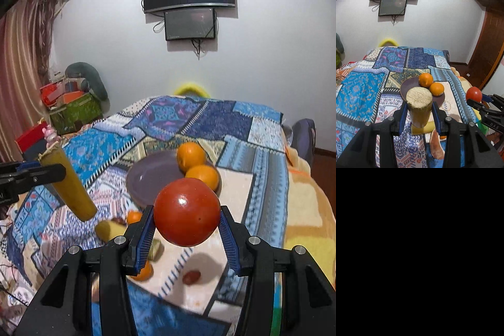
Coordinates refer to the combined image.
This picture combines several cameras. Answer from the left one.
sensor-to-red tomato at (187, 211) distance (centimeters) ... 9.5
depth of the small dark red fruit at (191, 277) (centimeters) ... 18.2
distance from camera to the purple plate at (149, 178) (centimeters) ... 33.3
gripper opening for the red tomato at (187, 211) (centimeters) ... 4.6
